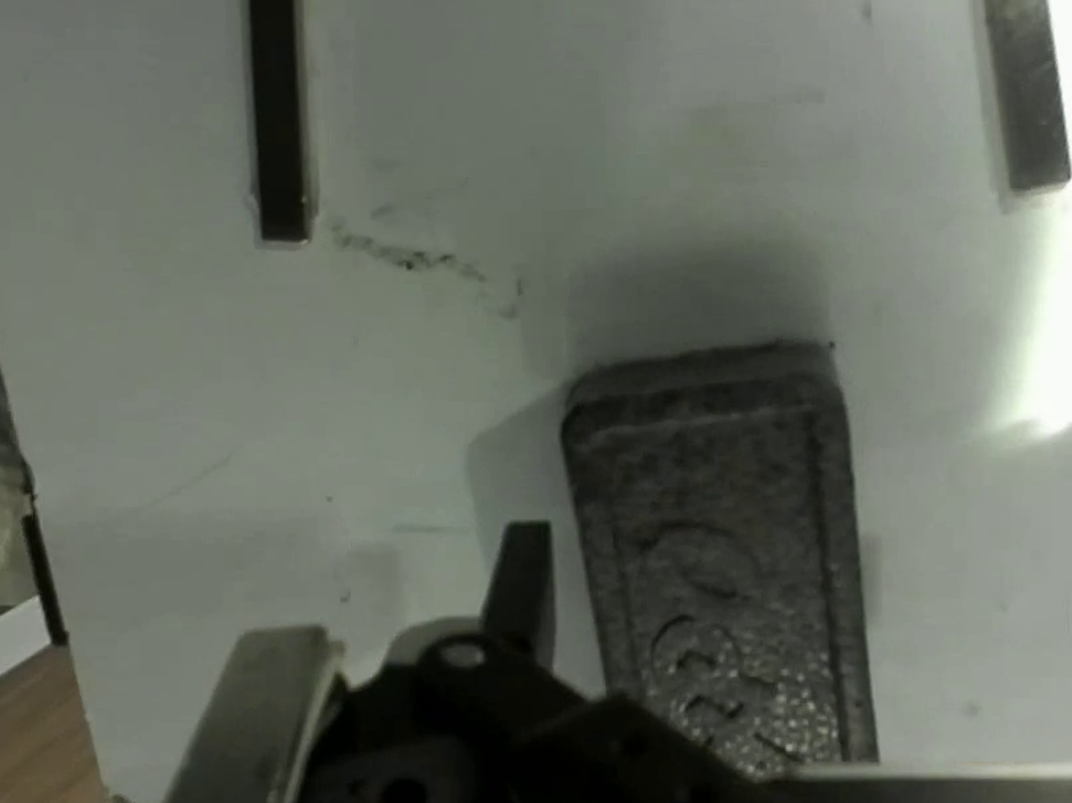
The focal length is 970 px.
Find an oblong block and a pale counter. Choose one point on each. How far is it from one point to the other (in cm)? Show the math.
Oblong block: at (717, 519), depth ≈ 18.0 cm
Pale counter: at (198, 376), depth ≈ 20.6 cm
Offset in the image plane ≈ 11.2 cm
Depth offset = 20.6 − 18.0 = 2.6 cm
Total distance = √(offset in the image plane² + depth offset²) = √(11.2² + 2.6²) = 11.5 cm
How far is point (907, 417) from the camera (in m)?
0.191
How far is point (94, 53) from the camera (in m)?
0.191
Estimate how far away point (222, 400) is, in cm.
20.7
